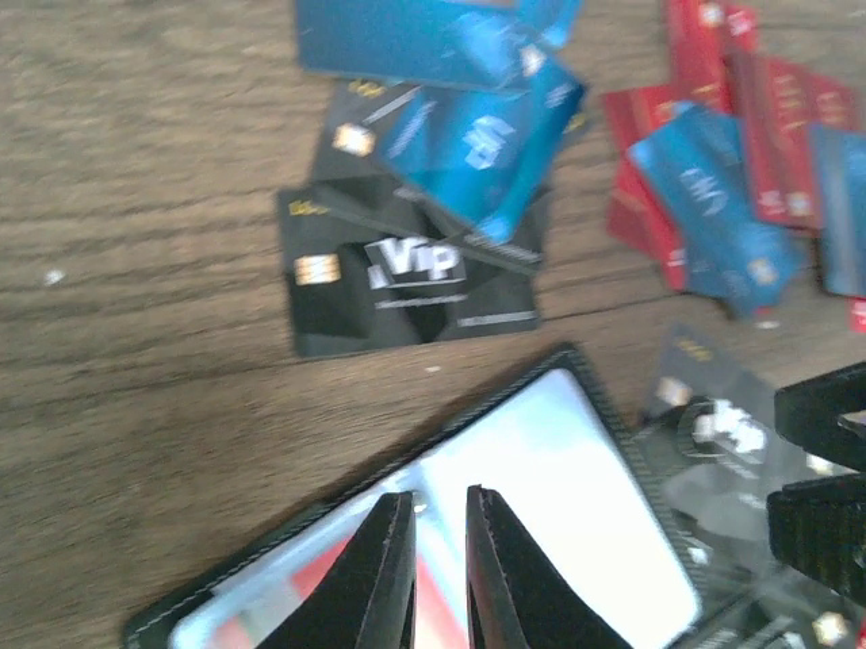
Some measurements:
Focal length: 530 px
Which sideways nudge to the blue card at [476, 149] is the risky one with the red credit card at [701, 27] nearby, right or left from the camera's view? Right.
Which way could the red credit card at [701, 27] slide in the image and risk hitting the blue card at [476, 149], left or right? Left.
